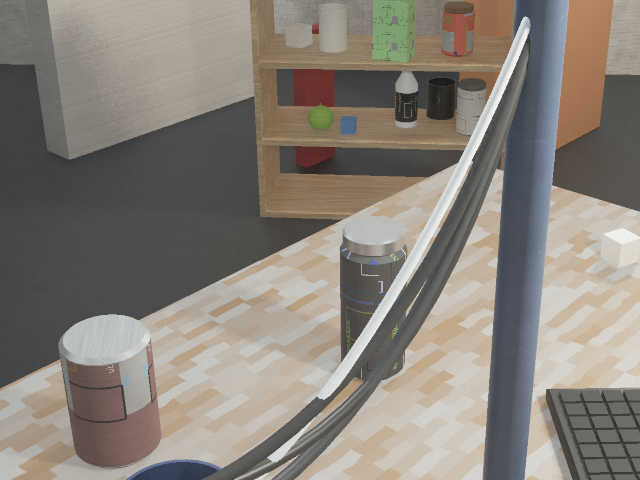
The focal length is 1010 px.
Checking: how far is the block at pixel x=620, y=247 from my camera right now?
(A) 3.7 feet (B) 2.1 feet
A
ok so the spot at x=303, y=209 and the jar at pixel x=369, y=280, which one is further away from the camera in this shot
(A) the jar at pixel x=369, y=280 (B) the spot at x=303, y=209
B
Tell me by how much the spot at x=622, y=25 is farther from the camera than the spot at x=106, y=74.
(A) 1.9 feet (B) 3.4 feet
A
